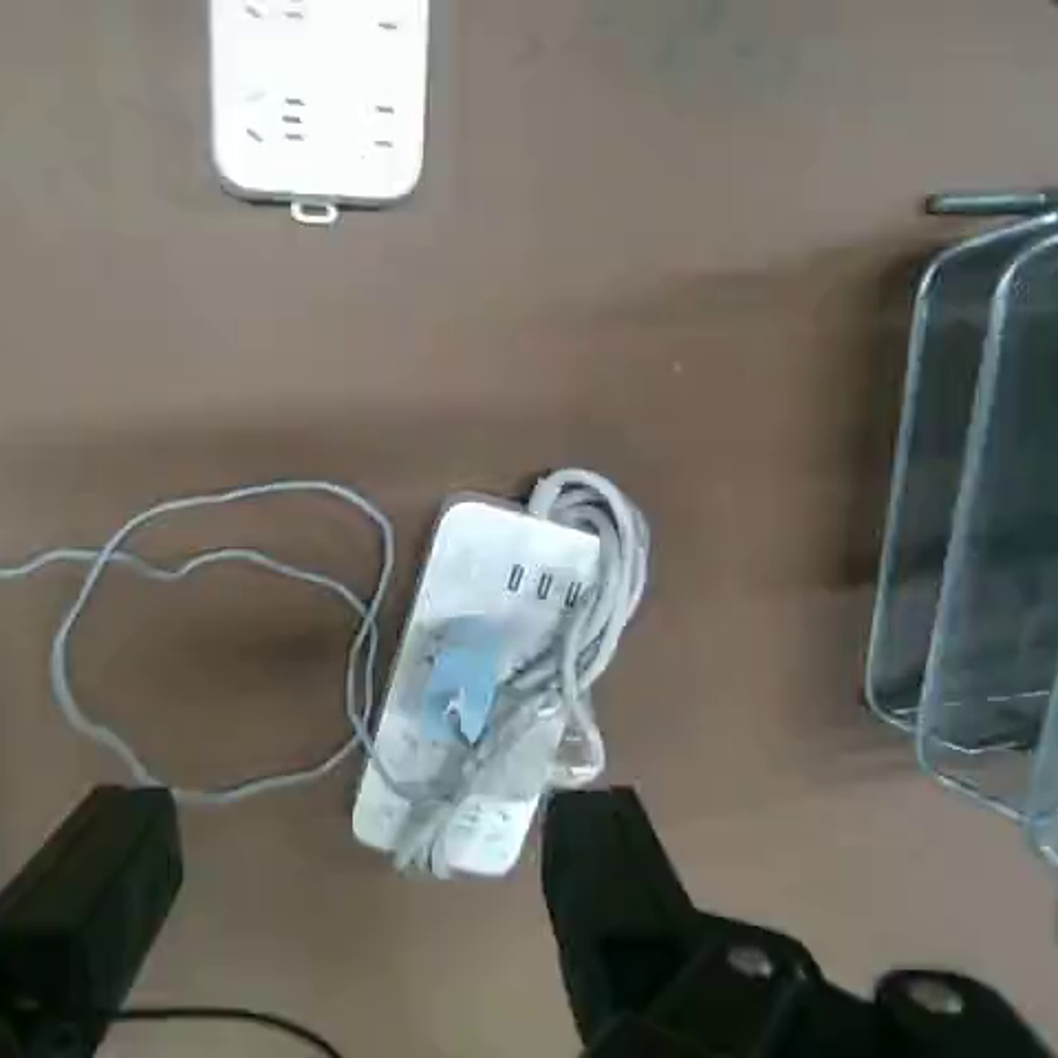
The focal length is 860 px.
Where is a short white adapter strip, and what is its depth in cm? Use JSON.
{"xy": [505, 583], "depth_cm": 38.9}
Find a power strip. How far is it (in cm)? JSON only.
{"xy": [318, 78], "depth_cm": 32.0}
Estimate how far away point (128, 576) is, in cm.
38.3
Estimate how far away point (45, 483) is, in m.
0.363
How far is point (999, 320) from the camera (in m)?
0.331
